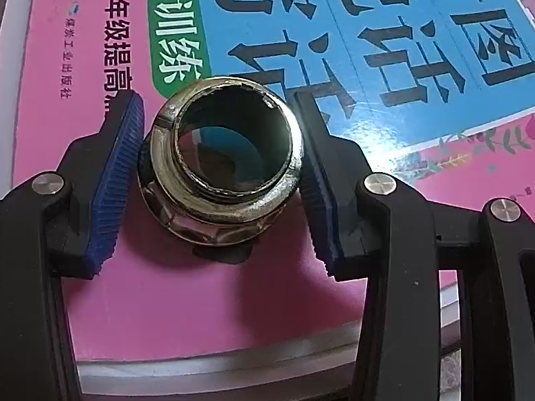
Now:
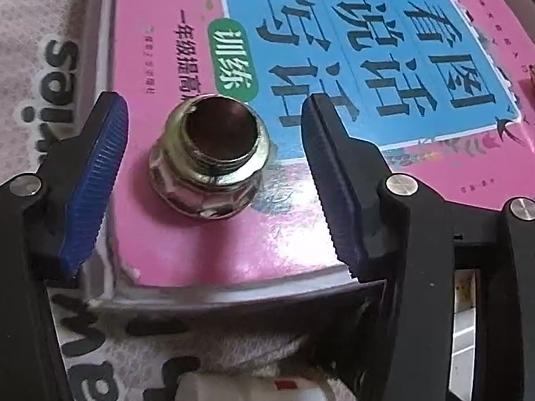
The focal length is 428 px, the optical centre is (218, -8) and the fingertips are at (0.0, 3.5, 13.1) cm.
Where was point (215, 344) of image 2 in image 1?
out of view
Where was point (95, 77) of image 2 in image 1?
out of view
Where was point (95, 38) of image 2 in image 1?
out of view
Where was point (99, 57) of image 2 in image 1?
[0, 54]
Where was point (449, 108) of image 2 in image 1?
[481, 86]
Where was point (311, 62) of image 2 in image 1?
[288, 36]
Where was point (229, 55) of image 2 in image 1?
[174, 35]
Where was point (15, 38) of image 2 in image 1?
out of view
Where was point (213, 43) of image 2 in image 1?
[154, 20]
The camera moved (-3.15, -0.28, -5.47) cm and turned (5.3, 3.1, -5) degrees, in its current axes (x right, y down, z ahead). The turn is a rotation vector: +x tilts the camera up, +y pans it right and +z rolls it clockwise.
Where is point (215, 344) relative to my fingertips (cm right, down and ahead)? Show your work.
Match in image 1: out of view, so can't triangulate
Depth ≈ 10.9 cm
Right of the camera ≈ -0.1 cm
Down from the camera ≈ 12.0 cm
Offset = (right, down, depth) - fingertips = (-0.1, 12.0, 10.9) - (0.0, 3.5, 13.1) = (-0.1, 8.5, -2.2) cm
Between the fingers? no
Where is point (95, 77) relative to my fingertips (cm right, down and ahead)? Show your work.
Match in image 1: out of view, so can't triangulate
Depth ≈ 16.2 cm
Right of the camera ≈ -4.9 cm
Down from the camera ≈ 3.4 cm
Offset = (right, down, depth) - fingertips = (-4.9, 3.4, 16.2) - (0.0, 3.5, 13.1) = (-4.9, -0.1, 3.1) cm
Between the fingers? no
